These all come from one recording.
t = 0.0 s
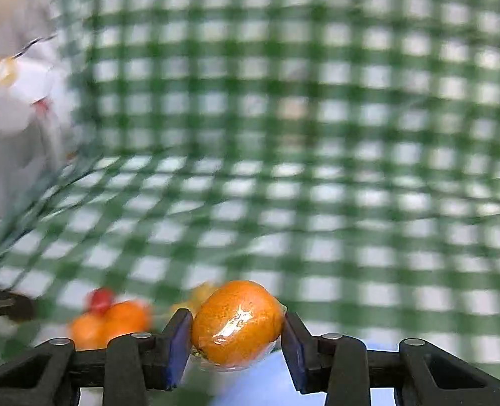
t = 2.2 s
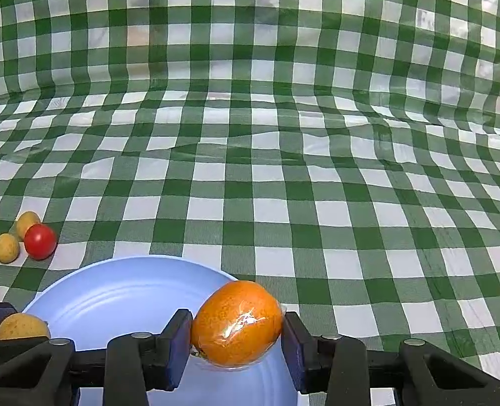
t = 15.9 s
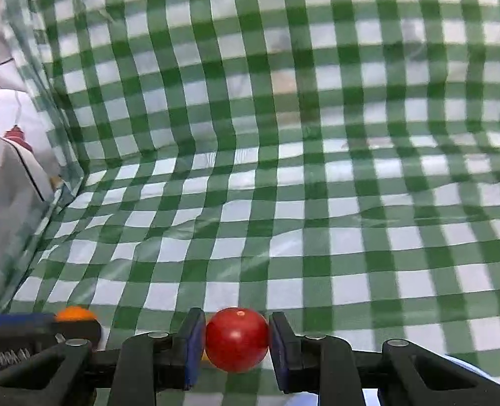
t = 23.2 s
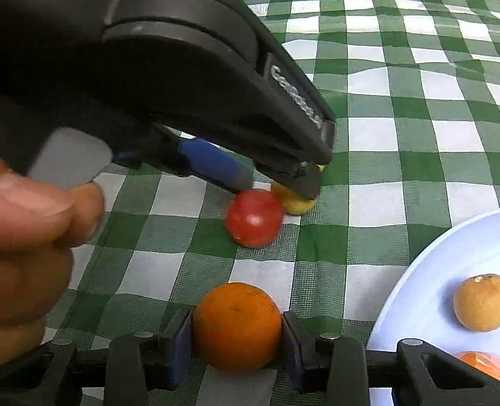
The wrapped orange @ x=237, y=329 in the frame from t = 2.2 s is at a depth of 0.128 metres.
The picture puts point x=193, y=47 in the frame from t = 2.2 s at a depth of 0.504 metres.
